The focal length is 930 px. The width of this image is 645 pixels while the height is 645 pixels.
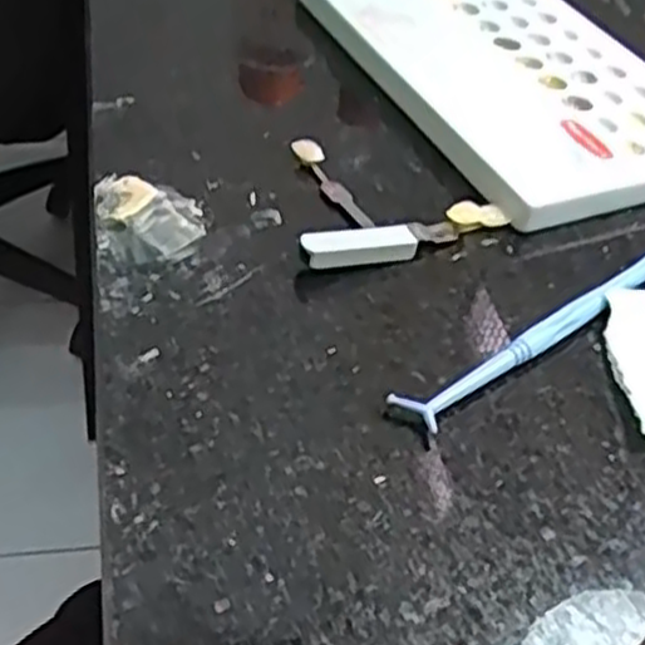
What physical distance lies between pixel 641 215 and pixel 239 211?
127 millimetres

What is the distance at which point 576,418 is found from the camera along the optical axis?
22.7 centimetres

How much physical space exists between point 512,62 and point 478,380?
0.152 m

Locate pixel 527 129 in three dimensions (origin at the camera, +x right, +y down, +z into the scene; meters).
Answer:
(0.065, -0.061, 0.298)

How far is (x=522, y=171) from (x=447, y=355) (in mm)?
74

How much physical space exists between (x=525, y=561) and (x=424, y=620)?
0.088 feet

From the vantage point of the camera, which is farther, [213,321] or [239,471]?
[213,321]

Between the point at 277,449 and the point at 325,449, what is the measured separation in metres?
0.011

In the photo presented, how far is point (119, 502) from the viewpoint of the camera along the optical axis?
194mm

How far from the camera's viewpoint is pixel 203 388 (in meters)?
0.219

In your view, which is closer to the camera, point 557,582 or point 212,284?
point 557,582

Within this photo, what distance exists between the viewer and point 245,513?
0.643ft

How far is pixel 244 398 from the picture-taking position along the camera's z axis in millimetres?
219

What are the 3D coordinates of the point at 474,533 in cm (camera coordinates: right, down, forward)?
(3.2, 4.5, 20.0)

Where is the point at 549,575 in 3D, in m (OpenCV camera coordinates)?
(0.047, 0.053, 0.196)

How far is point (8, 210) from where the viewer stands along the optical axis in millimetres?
1304

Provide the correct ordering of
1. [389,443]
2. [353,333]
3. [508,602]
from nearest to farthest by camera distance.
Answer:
[508,602]
[389,443]
[353,333]

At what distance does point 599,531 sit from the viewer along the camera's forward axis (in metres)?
0.204

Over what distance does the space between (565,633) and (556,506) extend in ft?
0.098

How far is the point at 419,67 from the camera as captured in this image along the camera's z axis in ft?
1.053

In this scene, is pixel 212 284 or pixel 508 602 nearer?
pixel 508 602

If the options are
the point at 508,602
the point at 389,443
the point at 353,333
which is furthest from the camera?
the point at 353,333

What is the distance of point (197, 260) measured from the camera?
251mm
